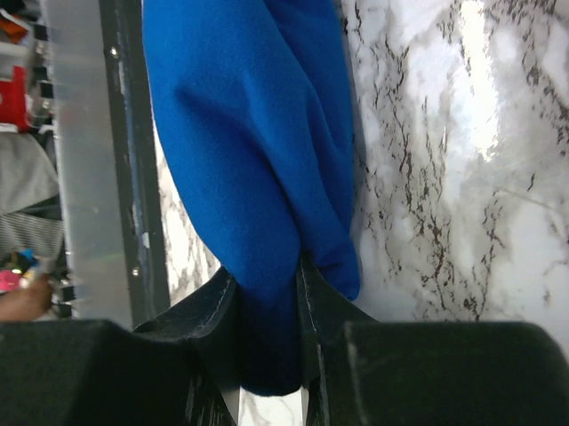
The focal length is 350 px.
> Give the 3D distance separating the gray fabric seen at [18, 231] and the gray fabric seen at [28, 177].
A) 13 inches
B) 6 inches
B)
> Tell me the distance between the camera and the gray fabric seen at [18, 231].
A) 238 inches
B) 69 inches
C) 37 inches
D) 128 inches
C)
